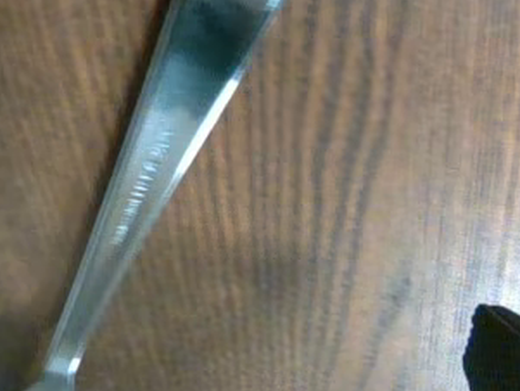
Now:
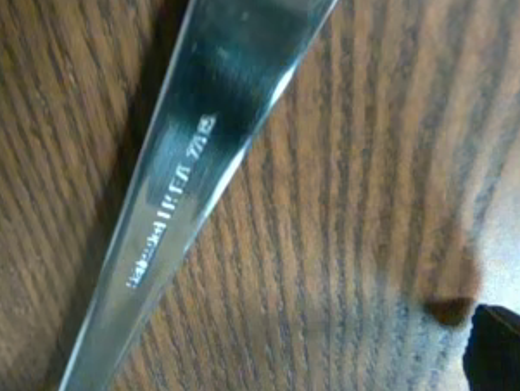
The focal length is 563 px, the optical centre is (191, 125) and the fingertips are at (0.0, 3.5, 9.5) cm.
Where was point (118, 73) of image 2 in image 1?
[110, 99]
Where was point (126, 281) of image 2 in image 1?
[112, 240]
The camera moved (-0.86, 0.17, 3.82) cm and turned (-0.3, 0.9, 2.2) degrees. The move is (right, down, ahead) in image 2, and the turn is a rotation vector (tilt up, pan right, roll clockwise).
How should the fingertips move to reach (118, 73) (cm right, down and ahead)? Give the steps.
Match in image 1: (110, 99)
Lens distortion: small
With the camera's turn undone = (110, 99) rotated by (0.3, -0.9, -2.2) degrees = (100, 99)
Shift in y = 99 − 73 = 26 px
Pixels from centre = 99 − 125 = -26 px
Depth = (focal length × move down − pixels from centre × move ahead) / shift = (563 × 0.17 − (-26) × 3.82) / 26 = (95.71 − (-99.32)) / 26 = 195.03 / 26 = 7.5 cm
Right of the camera = (x − centre x) × depth / focal length = (118 − 191) × 7.5 / 563 = -1.0 cm
Down from the camera = (y − centre y) × depth / focal length = (73 − 125) × 7.5 / 563 = -0.7 cm
From the fingertips = (right, down, depth) − fingertips = (-1.0, -0.7, 7.5) − (0.0, 3.5, 9.5) = (-1.0, -4.2, -2.0) cm
Between the fingers? no
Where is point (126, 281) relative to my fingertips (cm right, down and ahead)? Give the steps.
Match in image 1: (112, 240)
Lens distortion: small
With the camera's turn undone = (112, 240) rotated by (0.3, -0.9, -2.2) degrees = (107, 240)
Shift in y = 240 − 281 = -41 px
Pixels from centre = 240 − 125 = 115 px
Depth = (focal length × move down − pixels from centre × move ahead) / shift = (563 × 0.17 − 115 × 3.82) / (-41) = (95.71 − 439.3) / (-41) = -343.59 / (-41) = 8.4 cm
Right of the camera = (x − centre x) × depth / focal length = (126 − 191) × 8.4 / 563 = -1.0 cm
Down from the camera = (y − centre y) × depth / focal length = (281 − 125) × 8.4 / 563 = 2.3 cm
From the fingertips = (right, down, depth) − fingertips = (-1.0, 2.3, 8.4) − (0.0, 3.5, 9.5) = (-1.0, -1.2, -1.1) cm
Between the fingers? maybe
